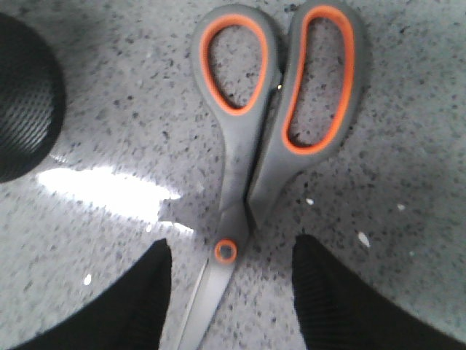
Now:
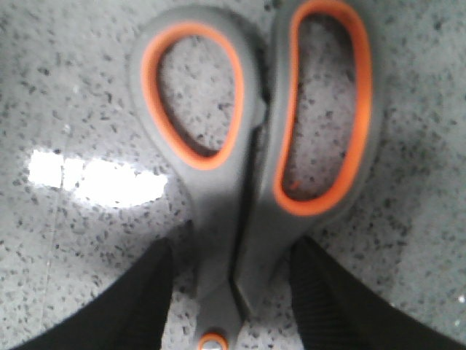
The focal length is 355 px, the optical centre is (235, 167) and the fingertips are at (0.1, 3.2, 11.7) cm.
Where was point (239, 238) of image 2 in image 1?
[253, 169]
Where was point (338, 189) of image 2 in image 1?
[326, 138]
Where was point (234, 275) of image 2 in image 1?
[247, 196]
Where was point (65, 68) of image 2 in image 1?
[144, 40]
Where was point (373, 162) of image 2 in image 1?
[353, 123]
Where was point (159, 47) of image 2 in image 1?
[213, 30]
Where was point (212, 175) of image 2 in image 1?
[238, 120]
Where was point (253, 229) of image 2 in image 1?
[264, 162]
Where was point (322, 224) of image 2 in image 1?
[313, 167]
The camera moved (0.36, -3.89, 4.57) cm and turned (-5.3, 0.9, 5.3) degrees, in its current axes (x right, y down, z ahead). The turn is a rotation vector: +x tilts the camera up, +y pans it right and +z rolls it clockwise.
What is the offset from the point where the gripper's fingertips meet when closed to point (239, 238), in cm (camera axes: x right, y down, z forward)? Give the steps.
Same point in image 1: (253, 169)
Lens distortion: small
Corrected for the turn = (253, 169) rotated by (5.3, -0.9, -5.3) degrees = (246, 135)
Parallax in y = 135 - 238 = -103 px
Pixels from centre = 135 - 167 = -32 px
Depth = (focal length * move down - pixels from centre * move ahead) / parallax = (355 * (-3.89) - (-32) * 4.57) / (-103) = (-1380.95 - (-146.24)) / (-103) = -1234.71 / (-103) = 12.0 cm
Right of the camera = (x - centre x) * depth / focal length = (239 - 235) * 12.0 / 355 = 0.1 cm
Down from the camera = (y - centre y) * depth / focal length = (238 - 167) * 12.0 / 355 = 2.4 cm
Offset = (right, down, depth) - fingertips = (0.1, 2.4, 12.0) - (0.1, 3.2, 11.7) = (0.0, -0.8, 0.3) cm
Would closing now pinch that exact spot? yes
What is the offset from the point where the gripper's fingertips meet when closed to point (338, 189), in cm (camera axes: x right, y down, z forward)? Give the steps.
Same point in image 1: (326, 138)
Lens distortion: small
Corrected for the turn = (326, 138) rotated by (5.3, -0.9, -5.3) degrees = (317, 97)
Parallax in y = 97 - 189 = -92 px
Pixels from centre = 97 - 167 = -70 px
Depth = (focal length * move down - pixels from centre * move ahead) / parallax = (355 * (-3.89) - (-70) * 4.57) / (-92) = (-1380.95 - (-319.9)) / (-92) = -1061.05 / (-92) = 11.5 cm
Right of the camera = (x - centre x) * depth / focal length = (338 - 235) * 11.5 / 355 = 3.3 cm
Down from the camera = (y - centre y) * depth / focal length = (189 - 167) * 11.5 / 355 = 0.7 cm
Offset = (right, down, depth) - fingertips = (3.3, 0.7, 11.5) - (0.1, 3.2, 11.7) = (3.2, -2.5, -0.2) cm
Would closing now pinch that exact spot? no
